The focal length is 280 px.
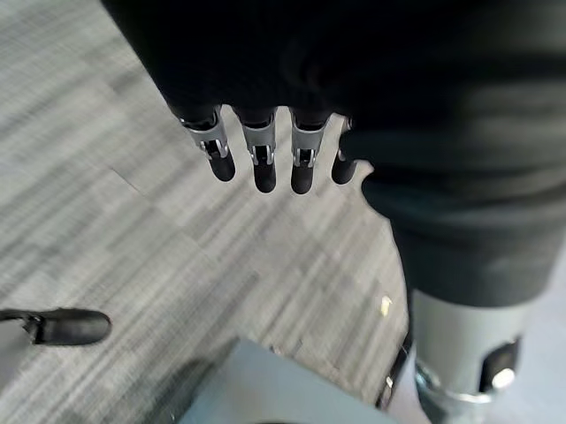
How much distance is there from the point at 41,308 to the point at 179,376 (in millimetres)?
284

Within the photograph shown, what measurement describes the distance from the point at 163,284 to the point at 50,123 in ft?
1.222

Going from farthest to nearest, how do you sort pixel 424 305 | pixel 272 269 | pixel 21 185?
pixel 272 269, pixel 21 185, pixel 424 305

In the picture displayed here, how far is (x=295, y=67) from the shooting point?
0.061 m

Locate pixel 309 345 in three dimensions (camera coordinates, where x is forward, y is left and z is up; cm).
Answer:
(74.7, -5.5, -31.7)

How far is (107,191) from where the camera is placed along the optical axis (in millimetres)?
551

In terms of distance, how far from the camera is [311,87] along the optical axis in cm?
6.4

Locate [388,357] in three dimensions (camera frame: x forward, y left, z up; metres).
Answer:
(0.903, -0.325, -0.421)

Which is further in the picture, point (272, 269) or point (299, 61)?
point (272, 269)

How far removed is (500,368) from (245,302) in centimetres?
63.6

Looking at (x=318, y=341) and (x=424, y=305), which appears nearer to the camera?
(x=424, y=305)

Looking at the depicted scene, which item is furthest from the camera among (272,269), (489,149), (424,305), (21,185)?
(272,269)

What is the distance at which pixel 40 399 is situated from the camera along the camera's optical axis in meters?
0.473

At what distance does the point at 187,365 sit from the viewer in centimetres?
59.4

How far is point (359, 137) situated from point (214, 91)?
0.044m

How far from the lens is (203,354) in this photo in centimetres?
61.1

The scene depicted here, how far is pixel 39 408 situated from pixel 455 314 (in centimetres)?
68.6

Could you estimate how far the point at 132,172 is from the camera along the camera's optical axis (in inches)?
22.64

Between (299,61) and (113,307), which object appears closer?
(299,61)

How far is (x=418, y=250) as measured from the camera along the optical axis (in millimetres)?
61

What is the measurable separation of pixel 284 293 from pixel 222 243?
0.689ft

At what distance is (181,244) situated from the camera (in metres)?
0.607

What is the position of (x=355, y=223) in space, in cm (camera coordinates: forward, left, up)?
(86.3, -20.7, 1.7)
